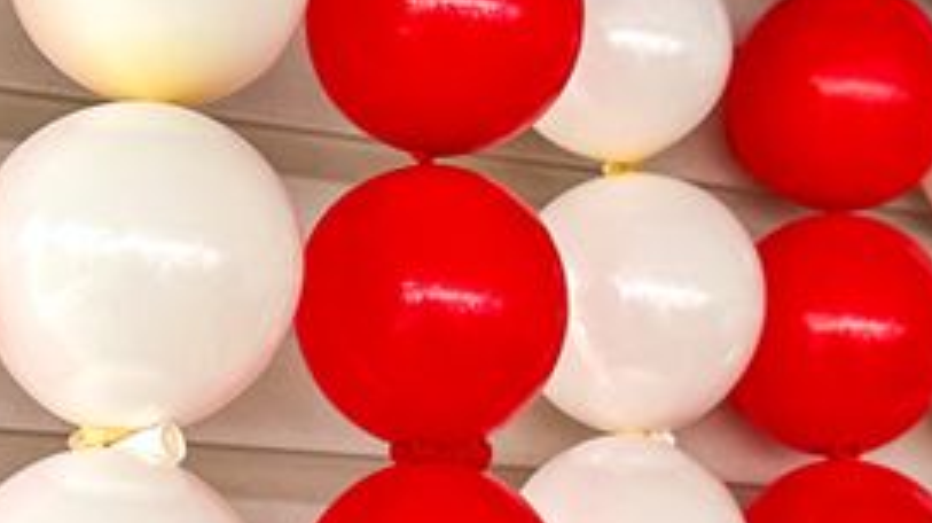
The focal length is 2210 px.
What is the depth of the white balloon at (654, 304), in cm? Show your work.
Opposite edges: (654, 173), (654, 436)
Actual size ~ 18.1 cm
Size in the image = 436 - 173 = 263 px
Depth = focal length * actual size / size in the image = 2210 * 18.1 / 263 = 152.1 cm
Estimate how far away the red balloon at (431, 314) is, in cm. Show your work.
Opposite edges: (431, 165), (431, 457)
Actual size ~ 17.6 cm
Size in the image = 457 - 165 = 292 px
Depth = focal length * actual size / size in the image = 2210 * 17.6 / 292 = 133.2 cm
